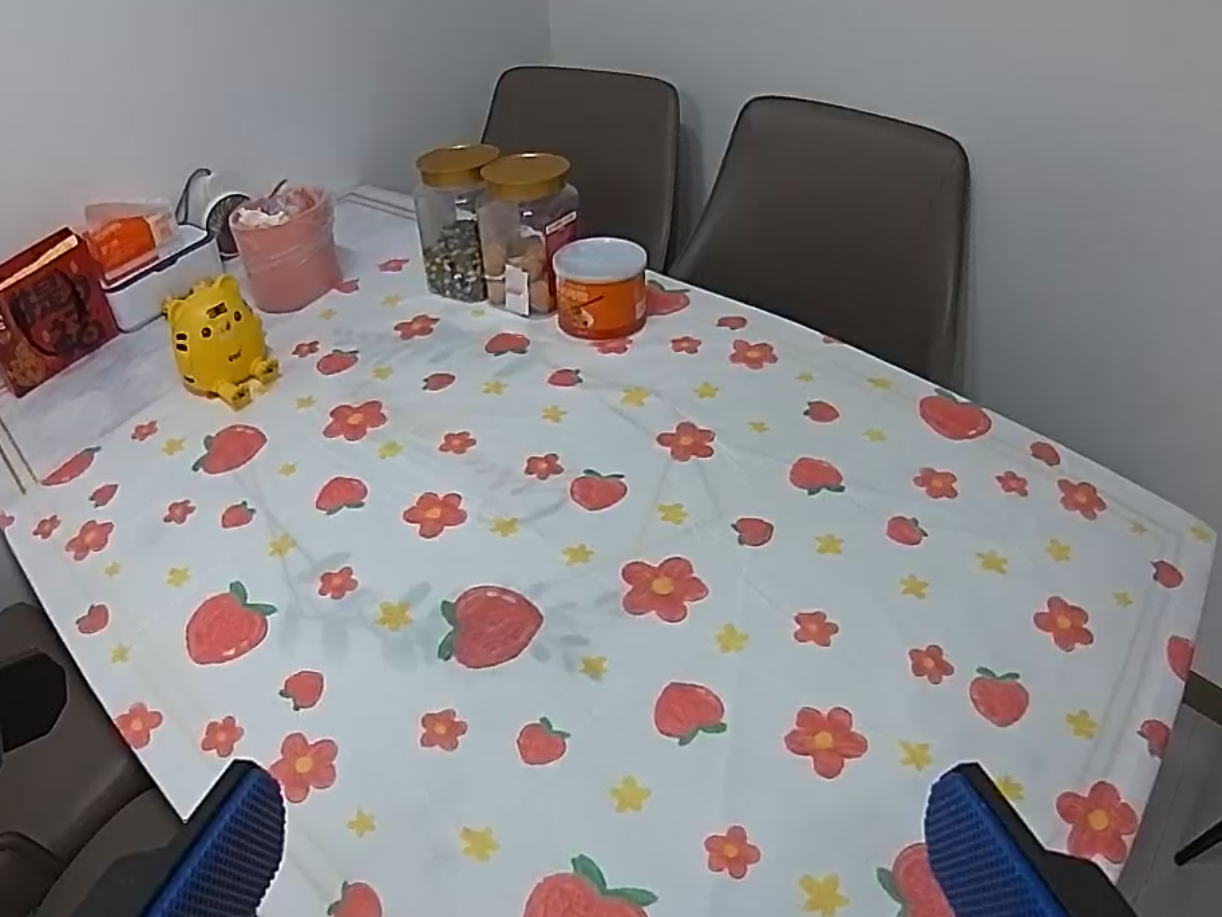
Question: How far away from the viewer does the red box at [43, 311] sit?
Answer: It's roughly 86.1 cm from the lens.

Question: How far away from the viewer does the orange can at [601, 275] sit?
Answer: It's roughly 83.4 cm from the lens.

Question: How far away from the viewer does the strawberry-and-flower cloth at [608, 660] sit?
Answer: It's roughly 59.0 cm from the lens.

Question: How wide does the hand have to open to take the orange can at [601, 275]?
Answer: Roughly 9.2 cm.

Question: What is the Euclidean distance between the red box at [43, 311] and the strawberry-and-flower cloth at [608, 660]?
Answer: They're about 87.2 cm apart.

